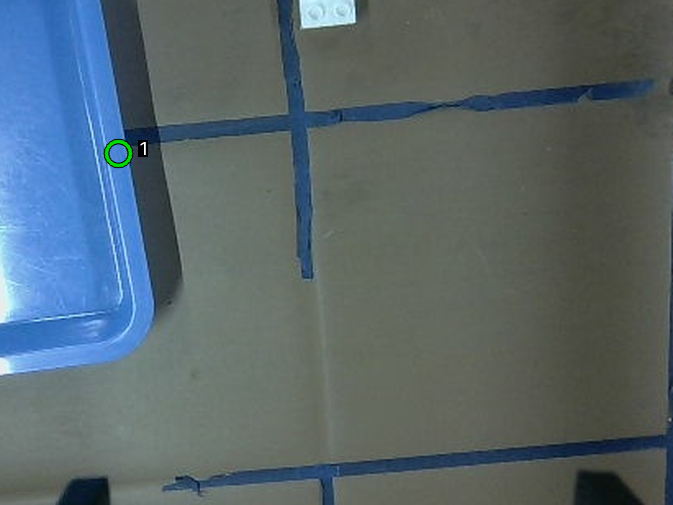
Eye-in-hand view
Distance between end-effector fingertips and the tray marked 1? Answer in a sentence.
The tray marked 1 is 31.5 centimeters away.
